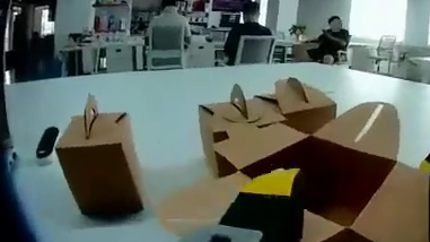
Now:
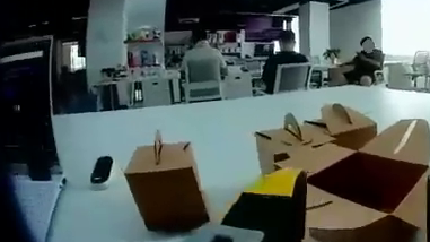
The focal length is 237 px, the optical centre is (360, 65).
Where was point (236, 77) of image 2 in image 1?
[199, 47]
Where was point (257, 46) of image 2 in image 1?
[224, 17]
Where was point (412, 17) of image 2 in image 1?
[383, 1]
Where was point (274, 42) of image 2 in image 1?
[240, 13]
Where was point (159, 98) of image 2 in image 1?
[121, 66]
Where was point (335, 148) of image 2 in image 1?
[285, 130]
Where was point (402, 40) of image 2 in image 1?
[369, 22]
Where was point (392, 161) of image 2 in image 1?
[354, 151]
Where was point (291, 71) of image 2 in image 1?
[254, 44]
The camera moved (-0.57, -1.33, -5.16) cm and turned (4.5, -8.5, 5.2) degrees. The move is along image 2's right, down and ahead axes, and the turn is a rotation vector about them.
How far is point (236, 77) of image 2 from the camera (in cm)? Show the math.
In image 1: (199, 47)
Lens distortion: too large to triangulate
Estimated depth ≈ 289.5 cm
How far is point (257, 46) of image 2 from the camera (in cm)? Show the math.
In image 1: (224, 17)
Lens distortion: too large to triangulate
Estimated depth ≈ 331.9 cm
